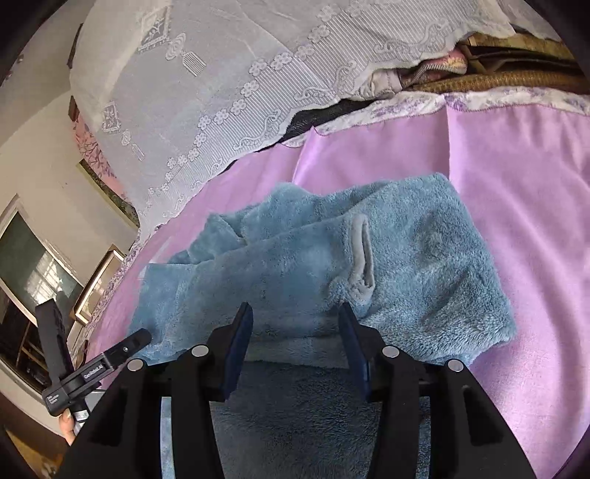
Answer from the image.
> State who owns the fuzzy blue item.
The photo can't show who owns it, so I can't tell.
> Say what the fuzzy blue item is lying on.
The fuzzy blue item is lying on a smooth light purple cloth.
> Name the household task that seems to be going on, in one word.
Folding
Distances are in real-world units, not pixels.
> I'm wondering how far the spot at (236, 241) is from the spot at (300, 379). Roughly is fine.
About 0.20 m
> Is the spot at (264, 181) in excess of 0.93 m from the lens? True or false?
False
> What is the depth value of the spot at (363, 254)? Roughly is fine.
About 0.14 m
